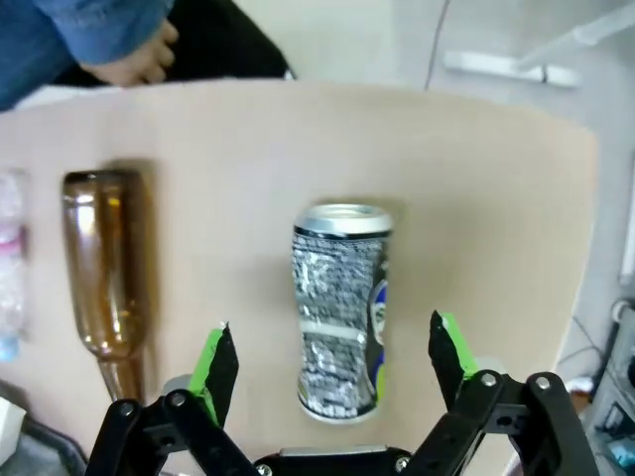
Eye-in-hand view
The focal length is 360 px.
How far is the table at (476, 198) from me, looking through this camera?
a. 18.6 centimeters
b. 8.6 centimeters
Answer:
a. 18.6 centimeters
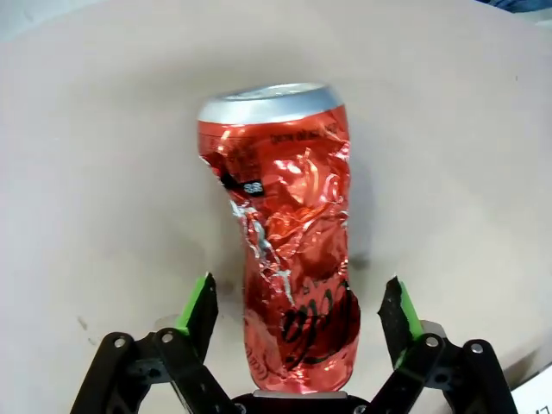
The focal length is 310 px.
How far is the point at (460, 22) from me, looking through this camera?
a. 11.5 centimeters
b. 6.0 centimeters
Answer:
a. 11.5 centimeters
